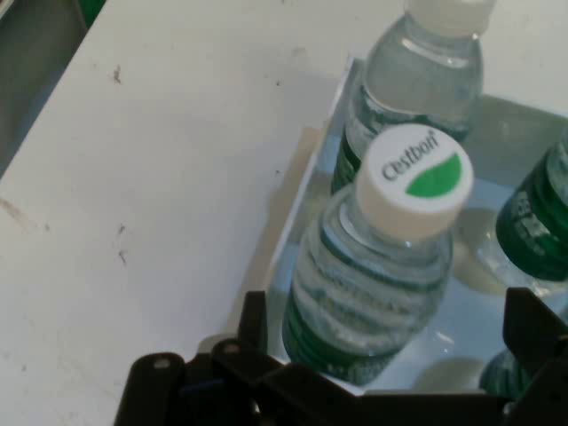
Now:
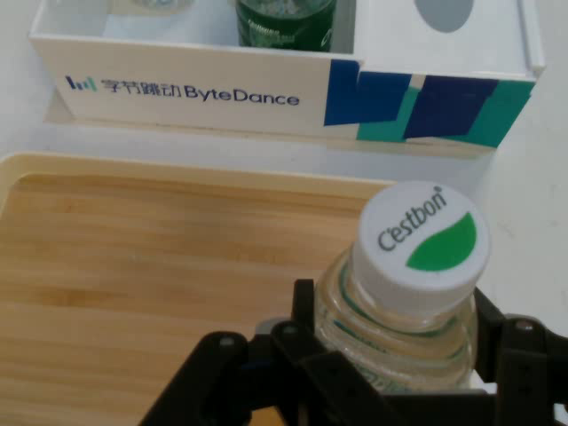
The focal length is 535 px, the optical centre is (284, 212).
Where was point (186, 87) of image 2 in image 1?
out of view
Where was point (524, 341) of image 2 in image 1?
on the gripper
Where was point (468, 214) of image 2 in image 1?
moved
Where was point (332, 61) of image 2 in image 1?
out of view
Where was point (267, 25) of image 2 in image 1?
out of view
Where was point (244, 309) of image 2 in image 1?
out of view
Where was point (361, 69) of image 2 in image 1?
out of view
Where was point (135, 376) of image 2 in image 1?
out of view
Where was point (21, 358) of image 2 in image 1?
out of view
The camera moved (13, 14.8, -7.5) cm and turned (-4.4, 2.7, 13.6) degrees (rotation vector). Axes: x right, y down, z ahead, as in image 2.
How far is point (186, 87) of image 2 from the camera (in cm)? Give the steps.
Match in image 1: out of view, so can't triangulate
Estimated depth ~ 34.0 cm
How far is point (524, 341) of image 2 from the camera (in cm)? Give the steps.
Match in image 1: it moves with the camera, so can't triangulate
Estimated depth ~ 13.8 cm
